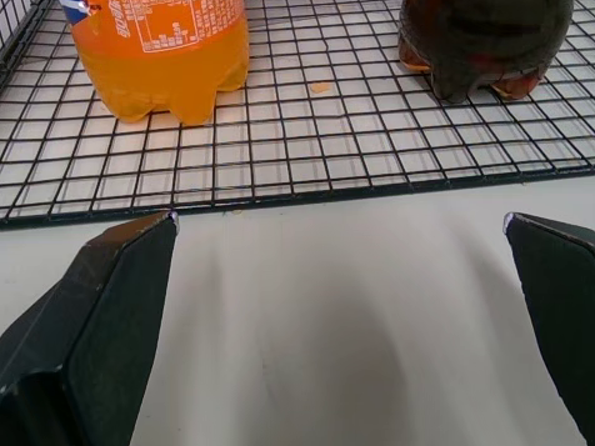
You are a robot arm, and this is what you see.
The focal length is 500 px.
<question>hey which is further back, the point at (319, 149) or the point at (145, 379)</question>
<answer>the point at (319, 149)</answer>
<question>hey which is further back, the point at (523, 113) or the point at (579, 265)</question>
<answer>the point at (523, 113)</answer>
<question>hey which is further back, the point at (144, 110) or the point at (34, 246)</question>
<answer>the point at (144, 110)</answer>
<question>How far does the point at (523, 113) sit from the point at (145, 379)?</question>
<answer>17.5 centimeters</answer>
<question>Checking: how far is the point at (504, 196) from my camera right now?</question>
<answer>16.3 centimeters</answer>
